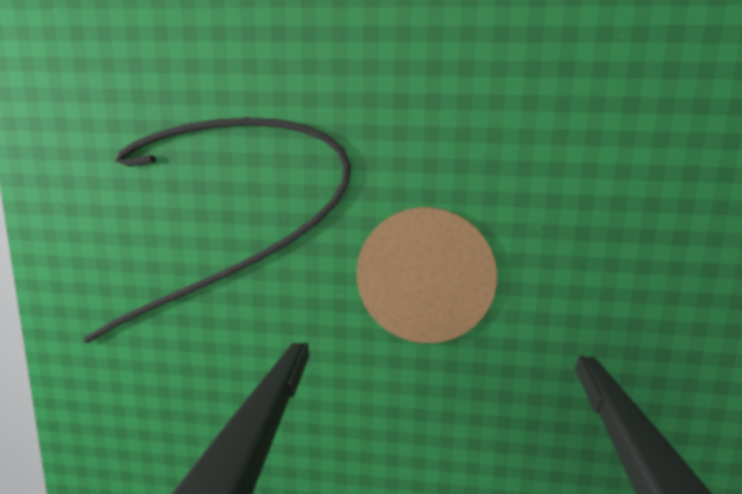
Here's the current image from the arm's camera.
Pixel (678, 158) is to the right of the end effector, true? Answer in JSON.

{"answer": true}

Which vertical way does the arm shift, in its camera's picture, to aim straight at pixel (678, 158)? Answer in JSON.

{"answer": "up"}

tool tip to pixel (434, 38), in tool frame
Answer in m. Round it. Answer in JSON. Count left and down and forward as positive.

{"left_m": 0.00, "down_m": -0.11, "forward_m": 0.16}

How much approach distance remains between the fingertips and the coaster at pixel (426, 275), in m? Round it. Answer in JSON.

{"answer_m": 0.11}

